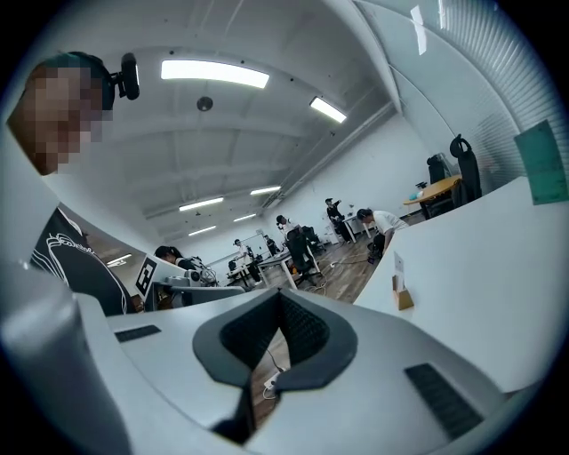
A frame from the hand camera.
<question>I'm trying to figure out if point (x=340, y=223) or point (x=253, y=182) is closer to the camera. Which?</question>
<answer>Point (x=340, y=223)</answer>
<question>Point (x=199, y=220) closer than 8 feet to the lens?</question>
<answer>No</answer>
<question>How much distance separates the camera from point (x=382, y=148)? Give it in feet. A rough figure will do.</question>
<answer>10 feet</answer>
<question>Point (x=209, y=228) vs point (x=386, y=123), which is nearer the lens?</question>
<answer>Point (x=386, y=123)</answer>
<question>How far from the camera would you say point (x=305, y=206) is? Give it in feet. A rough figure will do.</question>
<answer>20 feet</answer>
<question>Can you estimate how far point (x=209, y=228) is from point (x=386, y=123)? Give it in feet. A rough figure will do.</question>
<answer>26 feet</answer>
